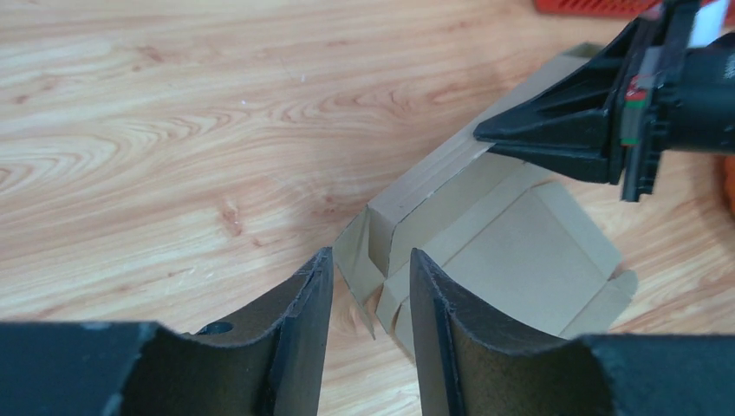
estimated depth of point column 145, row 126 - 34.3 centimetres
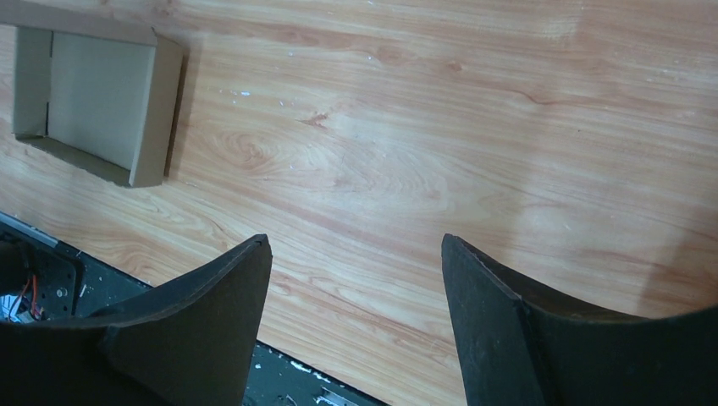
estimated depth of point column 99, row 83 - 38.1 centimetres
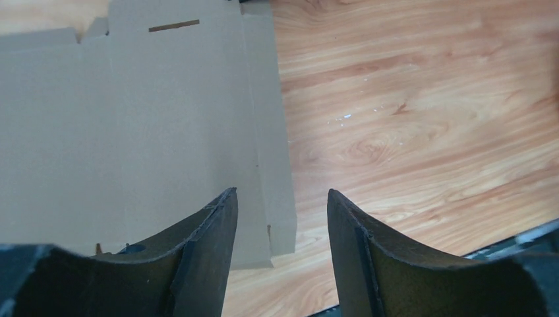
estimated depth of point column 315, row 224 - 33.3 centimetres
